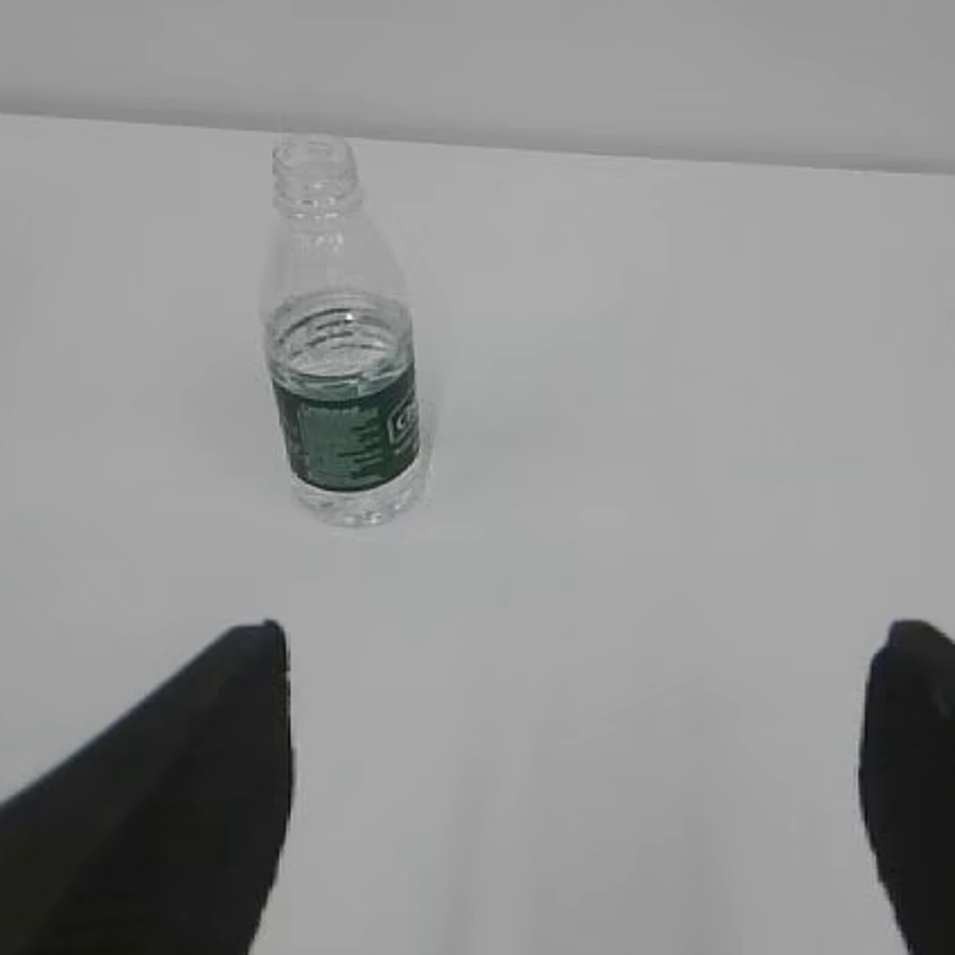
1. Where's the bottle relative to the claw, left or right? Tell me briefly.
Should be left.
2. For alignment with the label, would you move the gripper left or right? Tell me briefly.
Easy: left.
3. How far to go forward till I'm level with the bottle? Tell me briefly.
31.6 cm along the approach axis.
